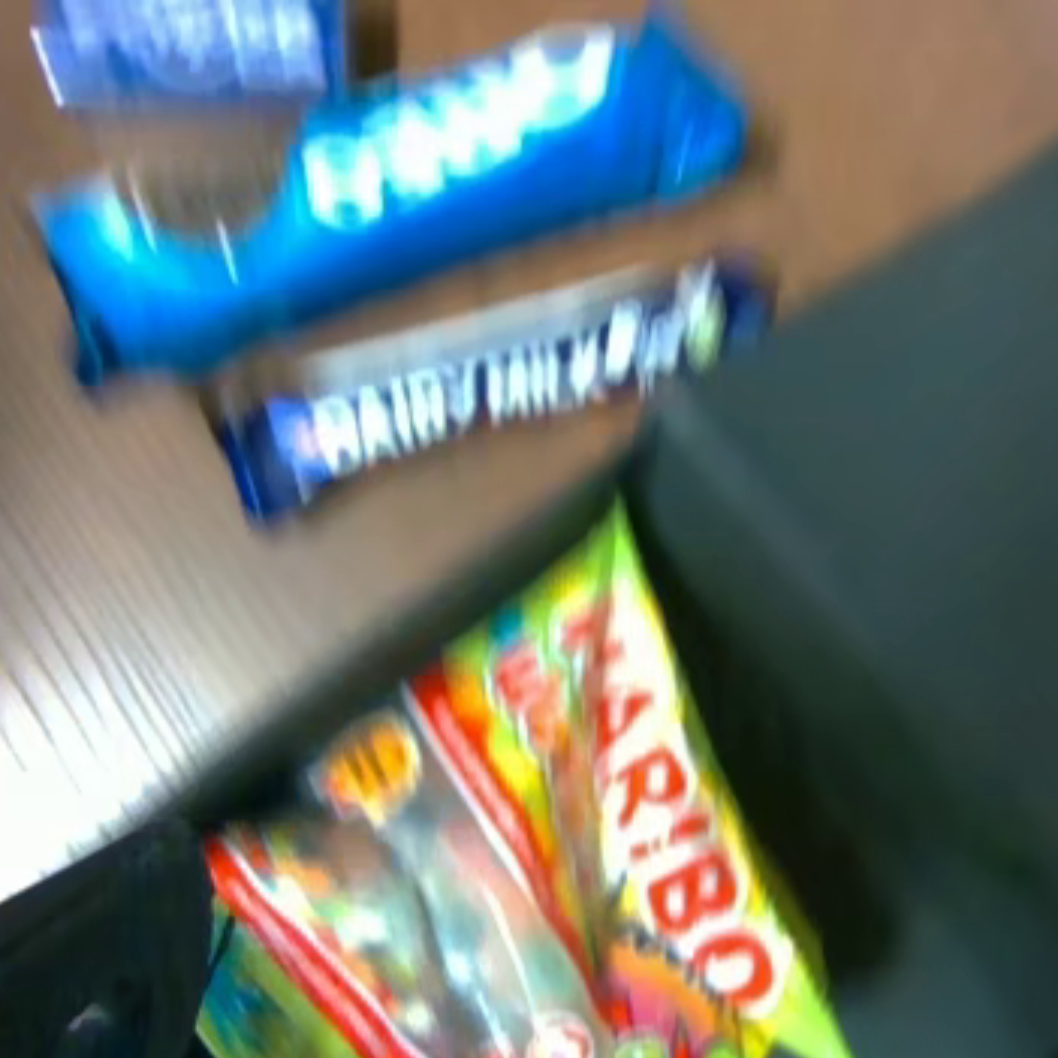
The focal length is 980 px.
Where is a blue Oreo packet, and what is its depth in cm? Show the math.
Pixel: (583, 125)
Edge pixels: (71, 305), (723, 87)
Span in pixels = √((723 − 71)² + (305 − 87)²) = 687 px
True span ≈ 17.5 cm
Depth = focal length × true span ÷ span in pixels = 980 × 17.5 ÷ 687 = 25.0 cm
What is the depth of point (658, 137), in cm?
26.2
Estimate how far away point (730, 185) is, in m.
0.301
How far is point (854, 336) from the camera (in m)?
0.237
